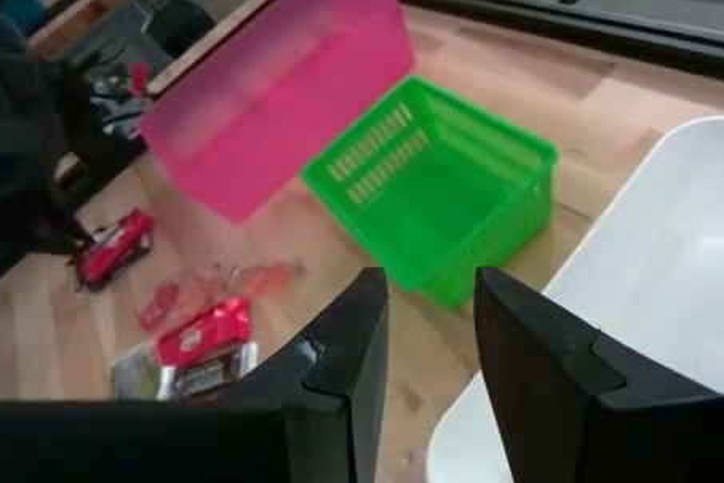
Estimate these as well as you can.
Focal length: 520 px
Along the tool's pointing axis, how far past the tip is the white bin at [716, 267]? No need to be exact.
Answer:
Around 133 mm to go.
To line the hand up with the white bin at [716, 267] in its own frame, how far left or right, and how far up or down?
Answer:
The alignment correction needed for the white bin at [716, 267] in the gripper frame is 148 mm right and 62 mm down.
